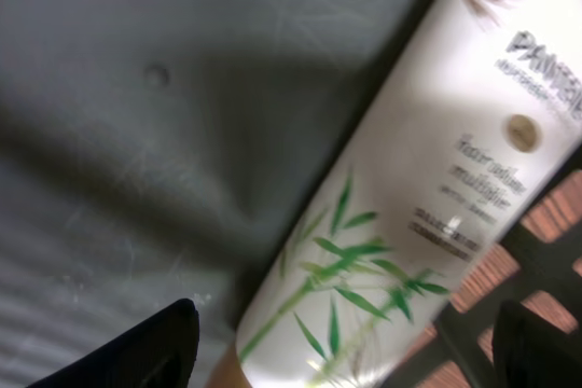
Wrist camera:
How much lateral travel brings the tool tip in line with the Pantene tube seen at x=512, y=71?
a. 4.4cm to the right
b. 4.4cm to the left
a
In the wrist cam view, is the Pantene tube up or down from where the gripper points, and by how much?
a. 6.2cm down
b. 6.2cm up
b
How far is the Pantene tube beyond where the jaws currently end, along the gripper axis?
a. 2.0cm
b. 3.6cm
a
